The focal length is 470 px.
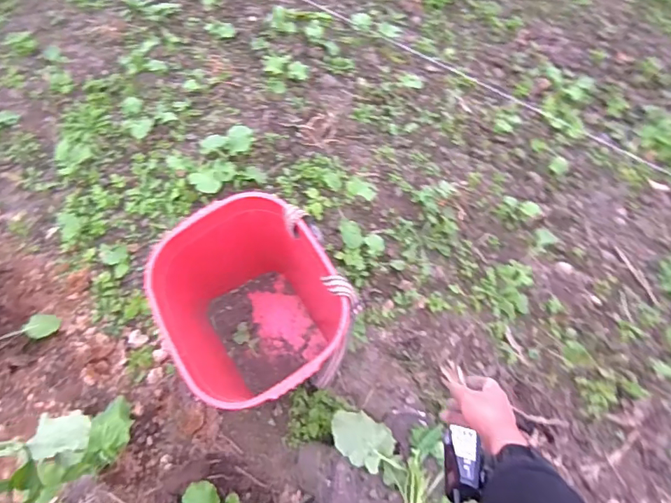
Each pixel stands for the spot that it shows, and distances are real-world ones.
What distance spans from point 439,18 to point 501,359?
4.745ft

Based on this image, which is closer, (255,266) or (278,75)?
(255,266)

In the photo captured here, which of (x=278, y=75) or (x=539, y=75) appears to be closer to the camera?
(x=278, y=75)

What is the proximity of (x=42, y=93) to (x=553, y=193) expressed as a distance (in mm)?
1911

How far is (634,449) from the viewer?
1.469 metres

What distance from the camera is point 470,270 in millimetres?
1589

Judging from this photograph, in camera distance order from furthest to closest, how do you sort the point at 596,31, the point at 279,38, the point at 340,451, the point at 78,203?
1. the point at 596,31
2. the point at 279,38
3. the point at 78,203
4. the point at 340,451

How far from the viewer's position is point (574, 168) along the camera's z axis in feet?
6.025

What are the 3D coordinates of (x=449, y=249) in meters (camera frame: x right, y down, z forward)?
(0.356, -0.015, 1.584)

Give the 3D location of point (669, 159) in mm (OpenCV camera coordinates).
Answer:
(1225, -355, 1905)

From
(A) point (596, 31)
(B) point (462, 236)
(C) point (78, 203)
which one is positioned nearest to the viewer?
(C) point (78, 203)

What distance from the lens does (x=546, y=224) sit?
172.2 cm

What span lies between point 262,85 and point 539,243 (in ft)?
3.639

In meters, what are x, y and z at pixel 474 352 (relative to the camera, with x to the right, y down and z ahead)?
(0.394, 0.287, 1.491)

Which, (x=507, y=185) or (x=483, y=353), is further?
(x=507, y=185)

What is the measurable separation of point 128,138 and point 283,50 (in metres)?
0.727

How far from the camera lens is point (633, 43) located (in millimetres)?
2157

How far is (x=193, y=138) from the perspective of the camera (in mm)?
1609

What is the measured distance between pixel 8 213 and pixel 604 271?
1.939 meters

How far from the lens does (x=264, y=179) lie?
1582 millimetres

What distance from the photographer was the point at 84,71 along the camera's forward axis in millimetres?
1665

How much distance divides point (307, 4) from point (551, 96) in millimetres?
1045

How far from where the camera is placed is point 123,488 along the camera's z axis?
45.99 inches
